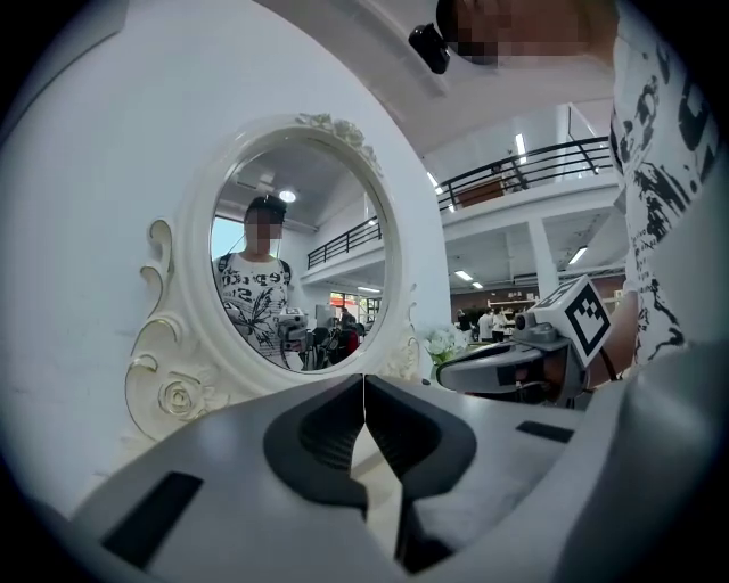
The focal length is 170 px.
<question>Next: pixel (409, 214) or pixel (368, 173), which is closer to the camera?
A: pixel (368, 173) B: pixel (409, 214)</question>
<answer>A</answer>
<question>Next: pixel (226, 361) or pixel (353, 132), which is closer to the camera?
A: pixel (226, 361) B: pixel (353, 132)</question>
<answer>A</answer>
<question>Next: pixel (408, 164) or pixel (222, 395), which is closer to the camera?
A: pixel (222, 395) B: pixel (408, 164)</question>
<answer>A</answer>
<question>distance camera pixel (207, 345)
A: 17.7cm B: 10.9cm</question>
<answer>A</answer>
